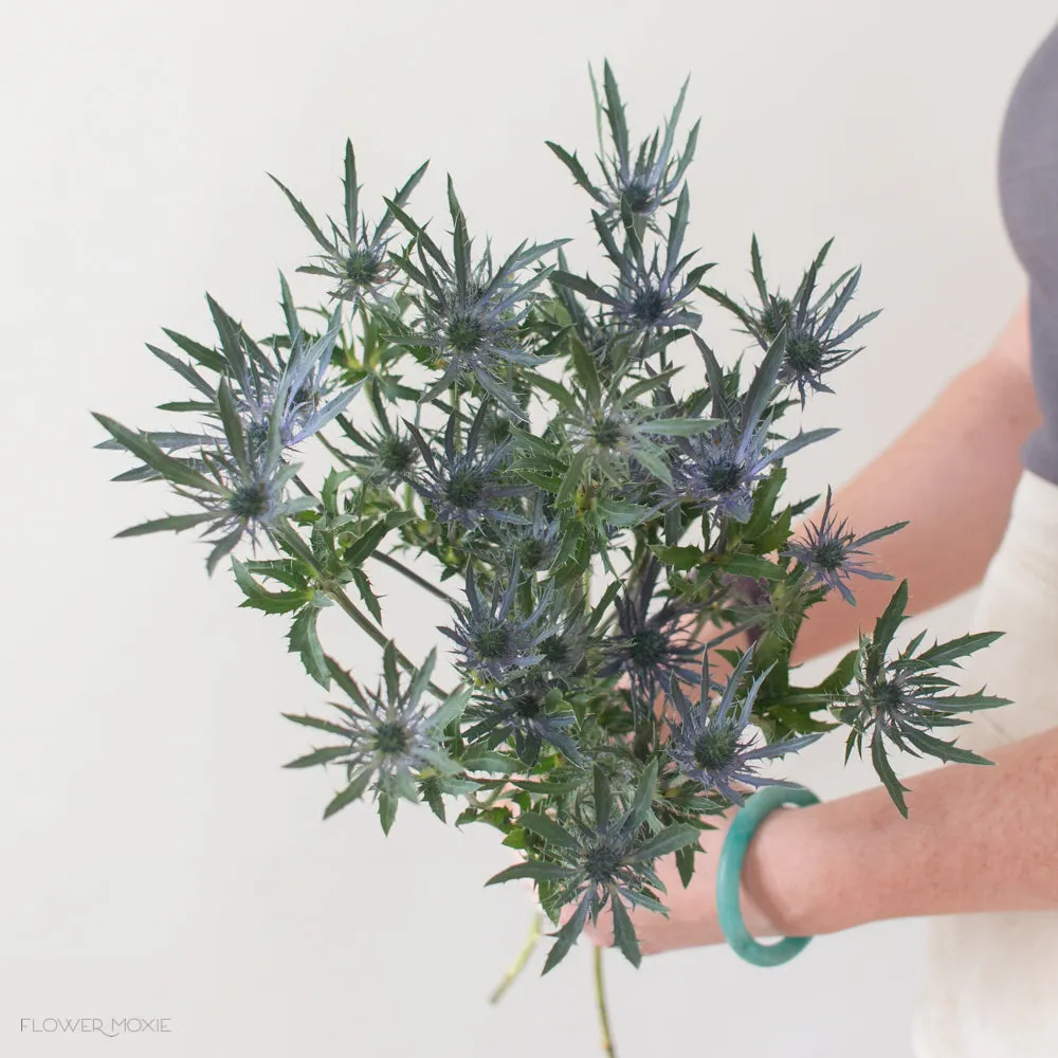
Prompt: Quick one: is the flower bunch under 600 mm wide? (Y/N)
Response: Y

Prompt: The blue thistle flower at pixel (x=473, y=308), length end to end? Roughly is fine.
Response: 89 mm

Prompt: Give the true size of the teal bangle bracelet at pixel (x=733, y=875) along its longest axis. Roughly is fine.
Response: 81 mm

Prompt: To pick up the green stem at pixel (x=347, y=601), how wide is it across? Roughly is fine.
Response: 4 mm

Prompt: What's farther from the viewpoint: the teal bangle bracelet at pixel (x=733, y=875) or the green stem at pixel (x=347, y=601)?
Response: The teal bangle bracelet

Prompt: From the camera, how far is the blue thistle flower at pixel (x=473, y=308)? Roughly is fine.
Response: 526 mm

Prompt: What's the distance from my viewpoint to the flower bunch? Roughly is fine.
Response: 553 mm

